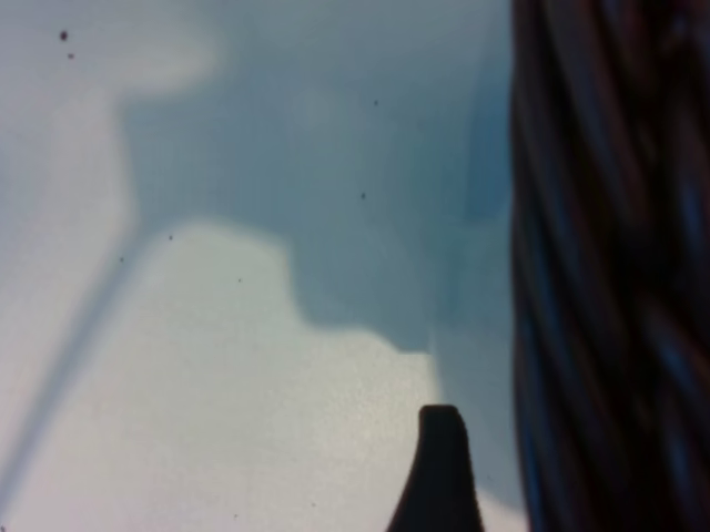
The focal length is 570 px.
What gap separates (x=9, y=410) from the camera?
133 millimetres

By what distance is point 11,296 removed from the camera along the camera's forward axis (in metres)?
0.13

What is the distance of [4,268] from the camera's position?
12.4 cm
